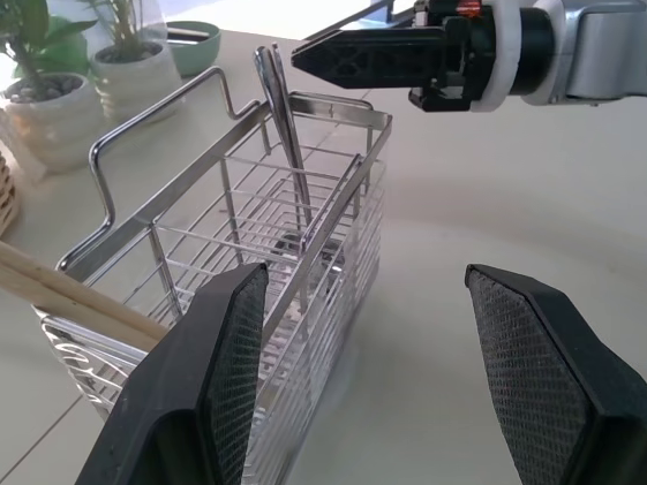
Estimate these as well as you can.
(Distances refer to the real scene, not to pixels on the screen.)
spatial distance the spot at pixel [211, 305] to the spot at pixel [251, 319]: 1.3 centimeters
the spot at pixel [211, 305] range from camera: 7.6 centimeters
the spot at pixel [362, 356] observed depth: 30.1 centimeters
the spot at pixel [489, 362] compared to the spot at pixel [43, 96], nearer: the spot at pixel [489, 362]
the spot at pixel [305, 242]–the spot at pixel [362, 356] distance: 14.2 centimeters
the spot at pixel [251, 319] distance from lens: 8.7 centimeters
